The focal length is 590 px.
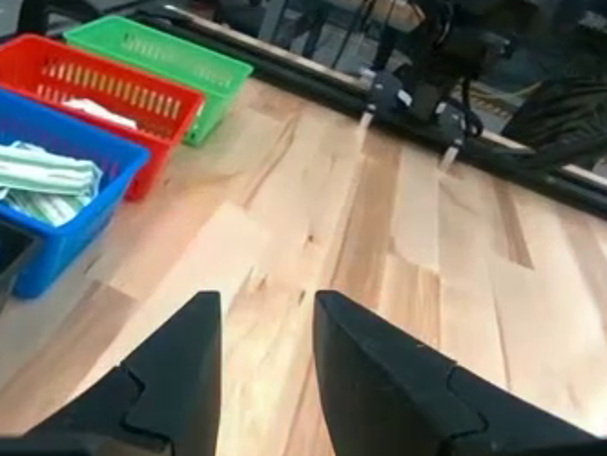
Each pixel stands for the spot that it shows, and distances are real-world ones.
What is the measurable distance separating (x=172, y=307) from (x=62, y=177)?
0.10 metres

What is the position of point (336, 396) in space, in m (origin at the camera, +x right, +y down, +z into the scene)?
(0.005, 0.026, 0.093)

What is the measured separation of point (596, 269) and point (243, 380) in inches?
17.07

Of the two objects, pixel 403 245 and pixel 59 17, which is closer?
pixel 403 245

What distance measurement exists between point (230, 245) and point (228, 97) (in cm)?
15.9

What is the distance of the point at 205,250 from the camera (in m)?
0.39

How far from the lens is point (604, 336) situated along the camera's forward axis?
0.50 meters

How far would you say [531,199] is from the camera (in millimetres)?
716

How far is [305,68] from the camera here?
2.572 feet

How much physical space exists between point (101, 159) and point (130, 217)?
2.05 inches

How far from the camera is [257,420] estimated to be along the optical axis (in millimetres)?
291

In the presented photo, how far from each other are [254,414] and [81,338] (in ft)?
0.31

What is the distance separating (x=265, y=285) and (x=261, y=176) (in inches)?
6.19

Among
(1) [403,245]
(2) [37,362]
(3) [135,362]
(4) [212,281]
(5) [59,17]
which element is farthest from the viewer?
(5) [59,17]

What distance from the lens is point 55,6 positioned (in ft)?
2.05

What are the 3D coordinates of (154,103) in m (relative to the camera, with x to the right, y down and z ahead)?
(-0.123, -0.103, 0.472)

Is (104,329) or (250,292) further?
(250,292)

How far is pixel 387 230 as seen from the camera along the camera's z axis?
0.52 metres

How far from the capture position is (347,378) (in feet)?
0.29

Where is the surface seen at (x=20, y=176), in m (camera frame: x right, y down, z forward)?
(-0.159, -0.029, 0.313)

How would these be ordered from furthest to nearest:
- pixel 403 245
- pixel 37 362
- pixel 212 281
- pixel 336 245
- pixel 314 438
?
pixel 403 245 > pixel 336 245 > pixel 212 281 > pixel 314 438 > pixel 37 362

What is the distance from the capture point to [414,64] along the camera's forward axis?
0.72 meters

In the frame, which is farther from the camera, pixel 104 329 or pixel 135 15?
pixel 135 15
